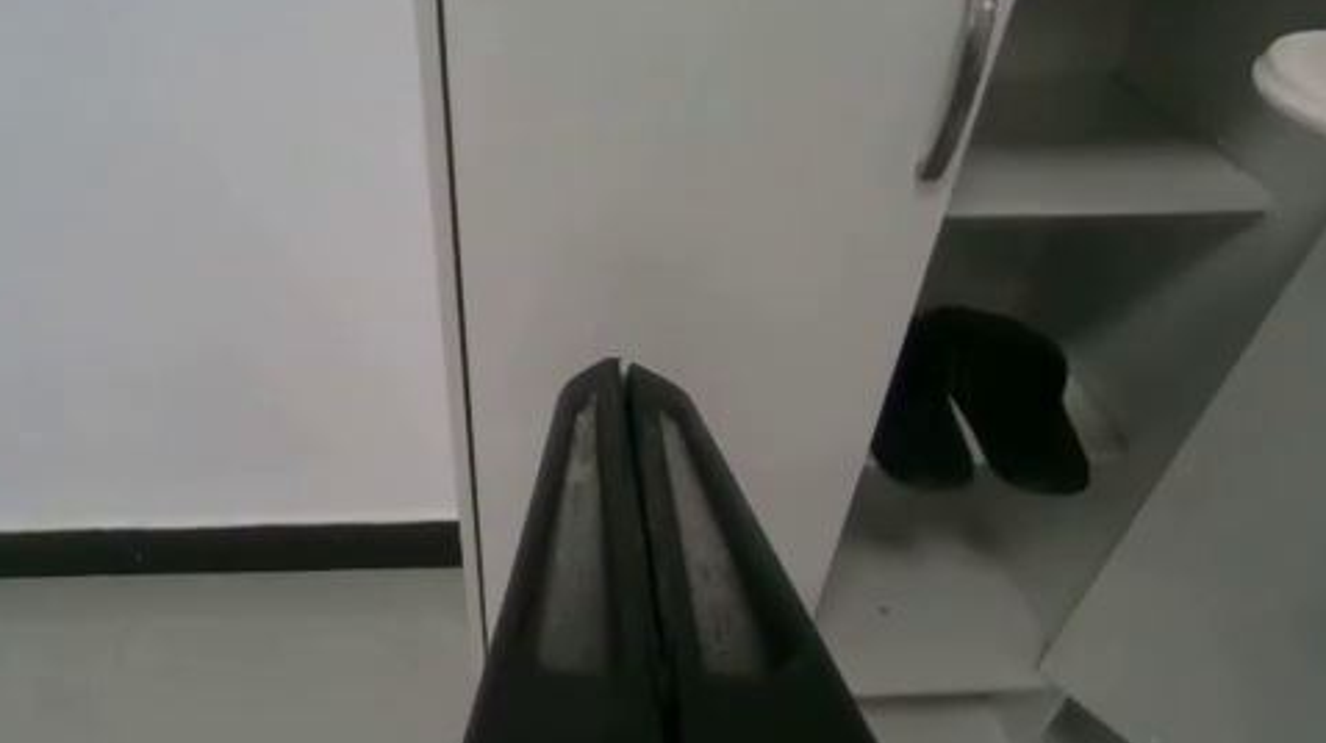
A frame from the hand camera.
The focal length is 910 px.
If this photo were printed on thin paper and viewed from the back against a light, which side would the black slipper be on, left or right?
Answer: left
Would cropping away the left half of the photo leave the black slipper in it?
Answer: yes
